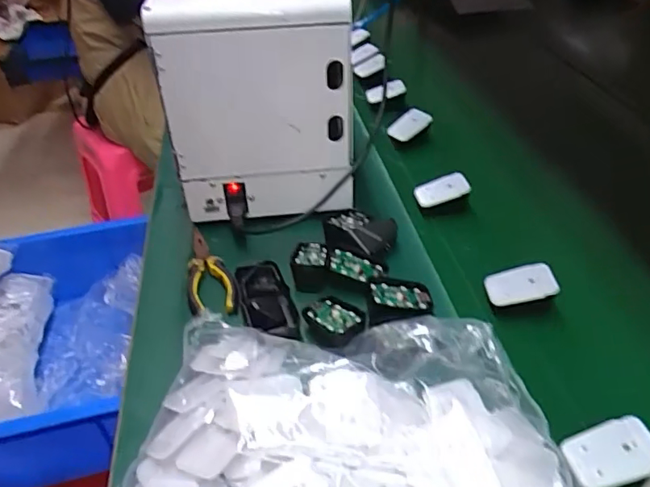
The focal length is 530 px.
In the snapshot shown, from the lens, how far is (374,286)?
561 mm

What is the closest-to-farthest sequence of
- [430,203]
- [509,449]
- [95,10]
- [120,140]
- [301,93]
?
[509,449]
[301,93]
[430,203]
[95,10]
[120,140]

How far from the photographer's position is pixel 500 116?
49.29 inches

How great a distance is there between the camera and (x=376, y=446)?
16.14 inches

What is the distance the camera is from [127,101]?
132.5 cm

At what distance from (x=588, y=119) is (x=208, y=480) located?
1.10 meters

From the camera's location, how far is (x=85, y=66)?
1.33 metres

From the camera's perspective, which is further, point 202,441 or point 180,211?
point 180,211

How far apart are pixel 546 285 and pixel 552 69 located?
80.1cm

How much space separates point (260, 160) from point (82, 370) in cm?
46.3

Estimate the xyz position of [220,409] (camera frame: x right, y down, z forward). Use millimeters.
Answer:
(-89, 142, 457)

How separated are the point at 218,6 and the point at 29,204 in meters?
1.90

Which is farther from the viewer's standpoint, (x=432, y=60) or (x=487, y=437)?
(x=432, y=60)

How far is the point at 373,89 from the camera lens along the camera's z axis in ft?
3.16

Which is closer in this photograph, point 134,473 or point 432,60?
point 134,473

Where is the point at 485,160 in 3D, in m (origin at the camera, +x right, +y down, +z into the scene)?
(0.385, -0.199, 1.287)

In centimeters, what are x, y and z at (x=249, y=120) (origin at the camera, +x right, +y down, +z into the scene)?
(-8.7, -14.2, 61.7)

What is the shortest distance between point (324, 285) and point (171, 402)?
0.685 ft

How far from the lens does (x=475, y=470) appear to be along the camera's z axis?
1.309 ft

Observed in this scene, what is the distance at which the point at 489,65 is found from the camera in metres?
1.25

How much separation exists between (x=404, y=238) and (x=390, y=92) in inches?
15.69

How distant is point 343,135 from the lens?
63.6cm

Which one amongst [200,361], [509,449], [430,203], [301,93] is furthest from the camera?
[430,203]
